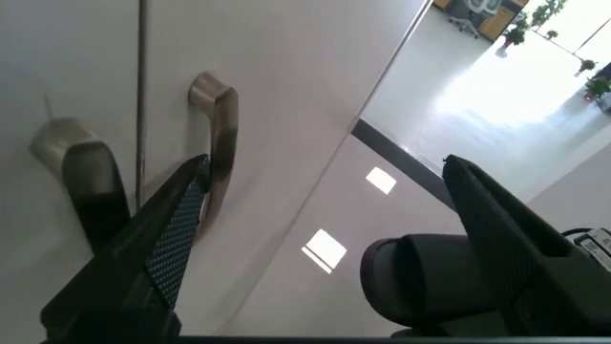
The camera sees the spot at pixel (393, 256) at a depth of 14.1 in.
